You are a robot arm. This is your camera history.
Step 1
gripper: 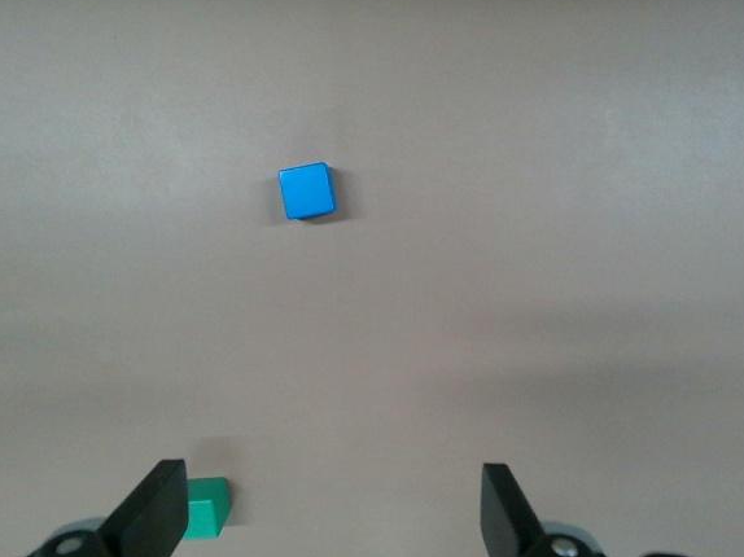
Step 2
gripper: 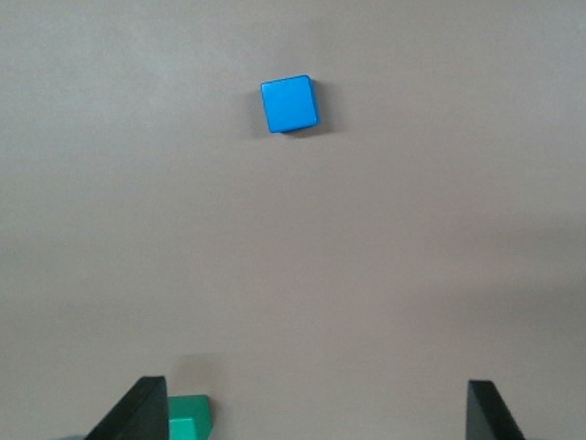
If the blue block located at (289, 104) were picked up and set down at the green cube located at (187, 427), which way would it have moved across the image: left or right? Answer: Left.
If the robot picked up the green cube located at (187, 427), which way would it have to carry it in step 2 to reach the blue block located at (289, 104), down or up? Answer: Up.
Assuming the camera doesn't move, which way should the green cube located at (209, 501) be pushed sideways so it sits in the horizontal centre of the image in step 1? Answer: Right.
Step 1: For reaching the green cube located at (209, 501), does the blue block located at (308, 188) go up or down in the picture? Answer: Down.
